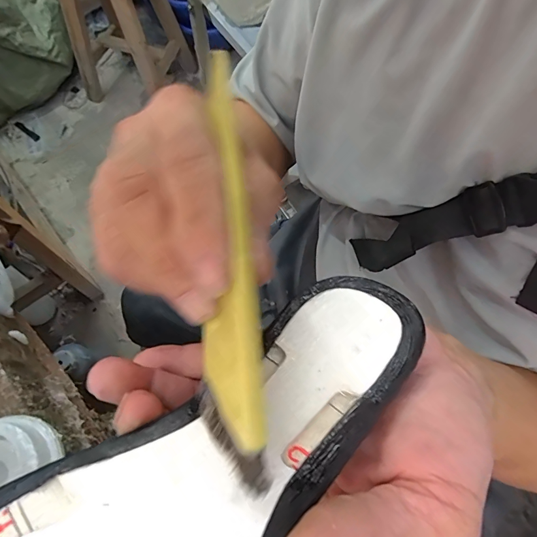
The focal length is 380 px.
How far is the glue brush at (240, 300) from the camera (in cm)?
11.7
